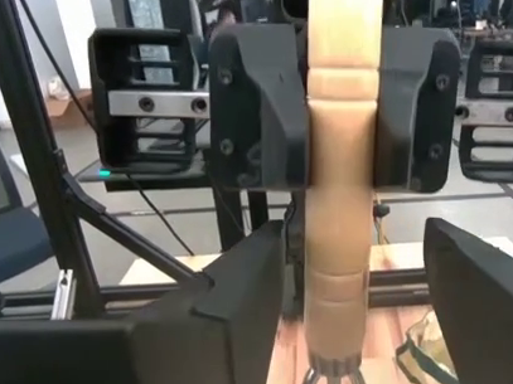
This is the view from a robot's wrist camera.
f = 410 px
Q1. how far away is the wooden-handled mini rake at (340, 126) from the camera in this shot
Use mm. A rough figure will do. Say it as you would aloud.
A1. ninety-three millimetres

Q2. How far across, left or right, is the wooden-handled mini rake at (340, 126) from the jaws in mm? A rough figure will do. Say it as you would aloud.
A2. left by five millimetres

